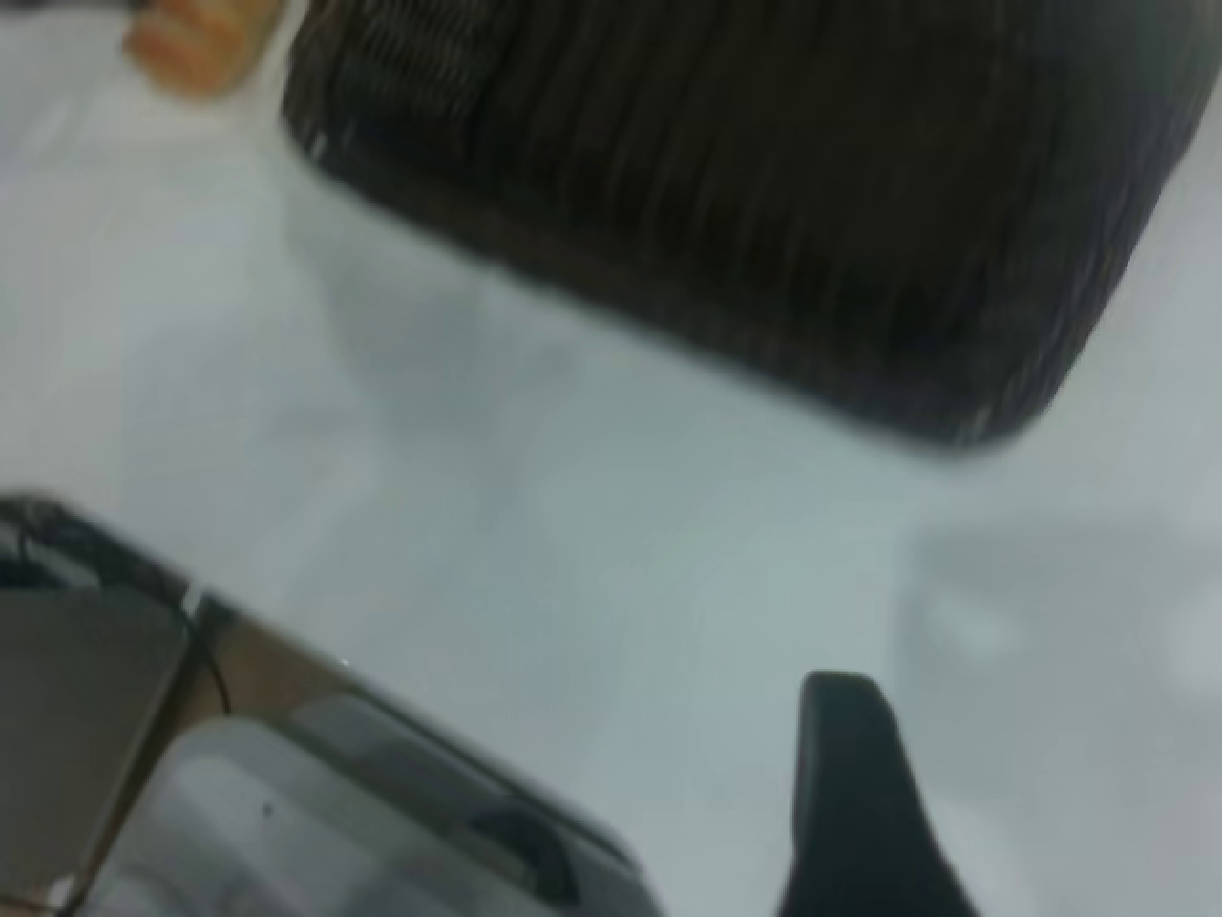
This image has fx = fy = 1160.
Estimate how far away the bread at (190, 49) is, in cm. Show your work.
Physical size ≈ 6.4 cm
Edge pixels: (125, 49), (264, 49)
Size in the image = 264 - 125 = 139 px
Distance = focal length × physical size / size in the image = 1160 × 6.4 / 139 = 53.4 cm
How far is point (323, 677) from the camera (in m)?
0.53
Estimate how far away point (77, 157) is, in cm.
58.8
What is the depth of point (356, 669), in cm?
52.6
